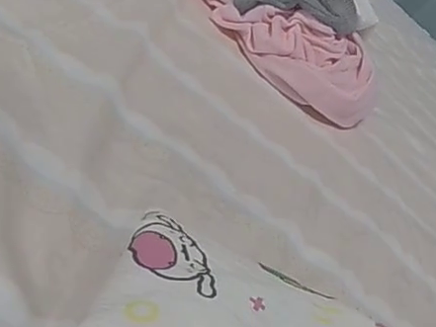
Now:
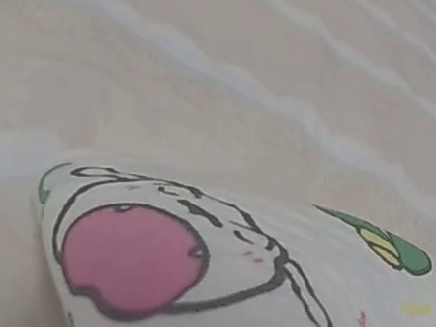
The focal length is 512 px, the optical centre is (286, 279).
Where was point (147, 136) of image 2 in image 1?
[194, 226]
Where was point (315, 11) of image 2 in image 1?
[314, 168]
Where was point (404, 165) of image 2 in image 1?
[357, 273]
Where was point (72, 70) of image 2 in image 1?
[159, 184]
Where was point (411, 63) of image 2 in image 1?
[382, 209]
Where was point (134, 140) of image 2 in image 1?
[187, 226]
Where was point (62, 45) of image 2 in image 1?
[155, 170]
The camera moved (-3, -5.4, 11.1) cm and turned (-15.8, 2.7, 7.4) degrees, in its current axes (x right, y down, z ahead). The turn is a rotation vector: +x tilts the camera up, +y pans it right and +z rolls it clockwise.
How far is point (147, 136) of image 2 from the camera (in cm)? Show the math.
Match in image 1: (194, 226)
Lens distortion: too large to triangulate
Estimated depth ≈ 15.0 cm
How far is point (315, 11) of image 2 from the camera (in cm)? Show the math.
Match in image 1: (314, 168)
Lens distortion: too large to triangulate
Estimated depth ≈ 25.3 cm
